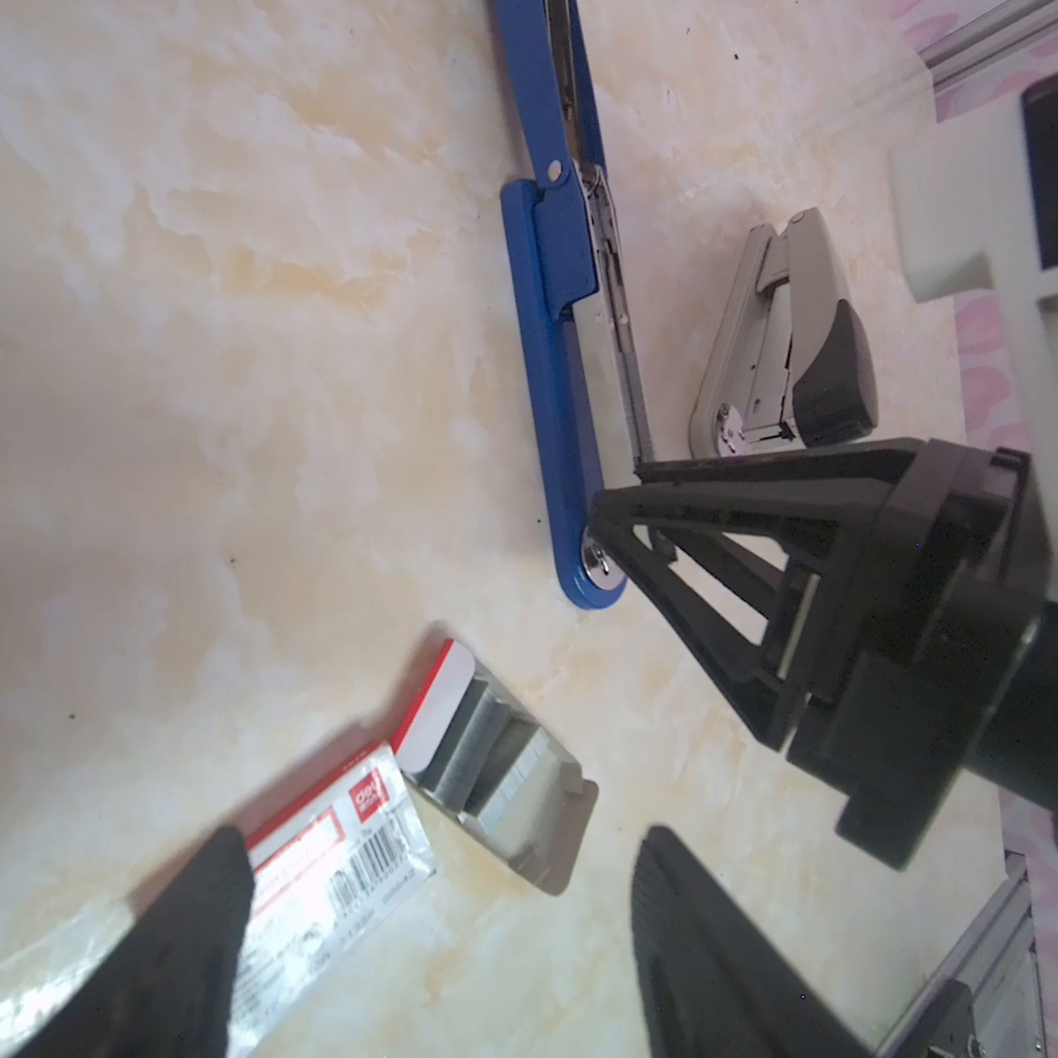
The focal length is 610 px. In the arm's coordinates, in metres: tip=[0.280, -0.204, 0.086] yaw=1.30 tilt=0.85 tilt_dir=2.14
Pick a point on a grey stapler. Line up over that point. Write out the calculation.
Grey stapler: at (790, 384)
Where the gripper would land: (247, 759)
Error right in the picture ≈ 0.229 m
Error up in the picture ≈ 0.127 m
Picture right, in the arm's axes = (cos(yaw), sin(yaw)) = (cos(1.30), sin(1.30)) = (0.267, 0.964)
Picture up, in the arm's axes = (-sin(yaw), cos(yaw)) = (-0.964, 0.267)
Move = error right × picture right + error up × picture up = 0.229 × (0.267, 0.964) + 0.127 × (-0.964, 0.267) = (-0.061, 0.255) m
New position = tip + move = (0.280, -0.204) + (-0.061, 0.255) = (0.219, 0.051) m
Distance to move = √((-0.061)² + 0.255²) = 0.262 m
Lined up to begin with (within 0.02 m)? 0.262 ≥ 0.02, so no
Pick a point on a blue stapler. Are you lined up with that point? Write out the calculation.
Blue stapler: at (561, 229)
Where the gripper would land: (247, 759)
Error right in the picture ≈ 0.096 m
Error up in the picture ≈ 0.158 m
Picture right, in the arm's axes = (cos(yaw), sin(yaw)) = (cos(1.30), sin(1.30)) = (0.267, 0.964)
Picture up, in the arm's axes = (-sin(yaw), cos(yaw)) = (-0.964, 0.267)
Move = error right × picture right + error up × picture up = 0.096 × (0.267, 0.964) + 0.158 × (-0.964, 0.267) = (-0.127, 0.135) m
New position = tip + move = (0.280, -0.204) + (-0.127, 0.135) = (0.153, -0.069) m
Distance to move = √((-0.127)² + 0.135²) = 0.185 m
Lined up (within 0.02 m)? 0.185 ≥ 0.02, so no
